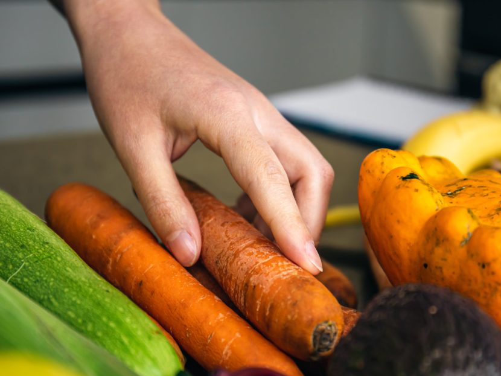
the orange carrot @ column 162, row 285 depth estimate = 51.7cm
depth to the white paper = 99.6cm
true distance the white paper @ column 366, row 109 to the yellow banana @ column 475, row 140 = 30.8cm
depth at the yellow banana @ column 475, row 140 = 69.8cm
